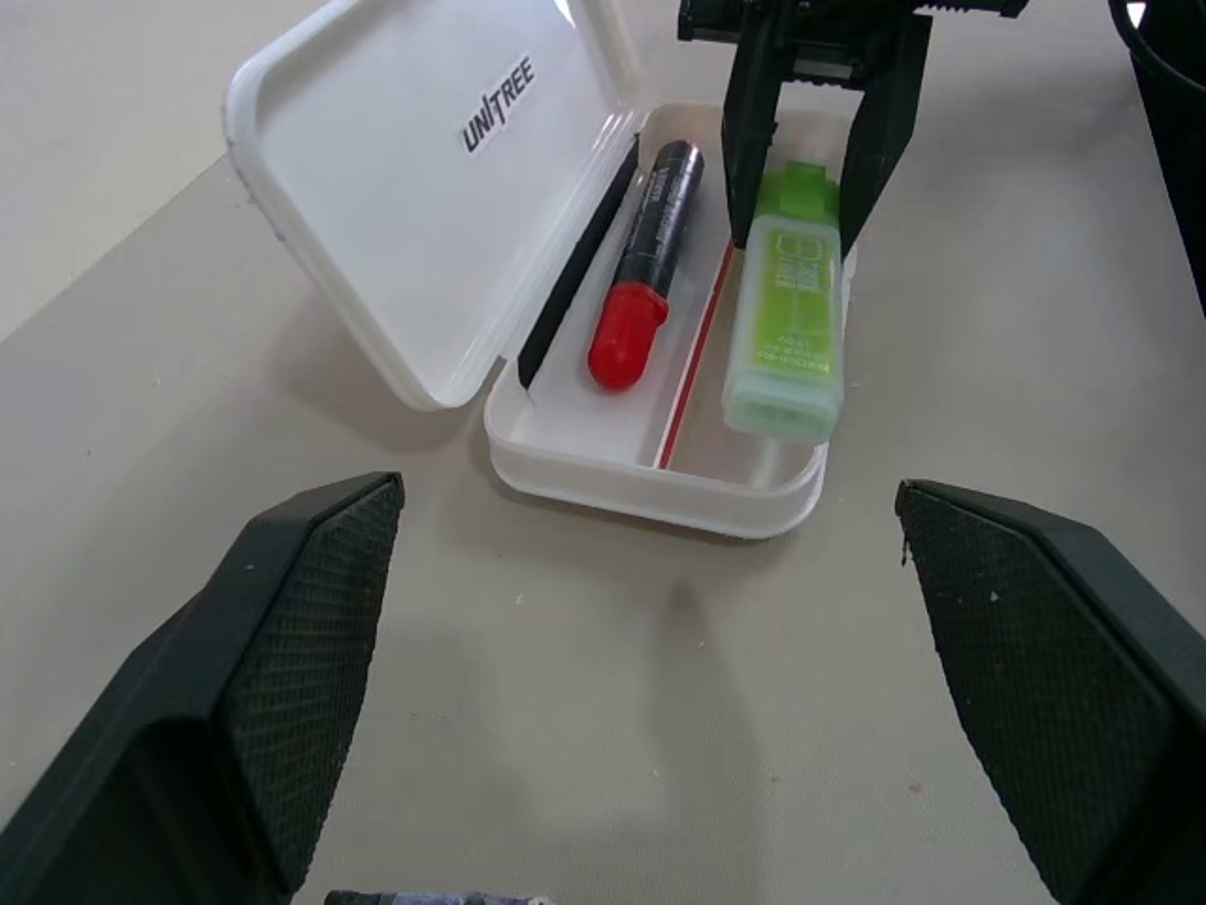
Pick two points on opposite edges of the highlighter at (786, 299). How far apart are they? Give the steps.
True span ≈ 2.5 cm
Edge pixels: (740, 292), (841, 308)
Span in the image = sqrt((841 - 740)^2 + (308 - 292)^2) = 102 px
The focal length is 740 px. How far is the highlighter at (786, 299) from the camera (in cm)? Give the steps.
Depth = focal length * true span / span in the image = 740 * 2.5 / 102 = 18.1 cm
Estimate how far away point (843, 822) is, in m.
0.123
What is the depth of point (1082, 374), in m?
0.187
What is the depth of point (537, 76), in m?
0.201
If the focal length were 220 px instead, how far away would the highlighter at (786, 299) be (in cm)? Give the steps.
Depth = focal length * true span / span in the image = 220 * 2.5 / 102 = 5.4 cm
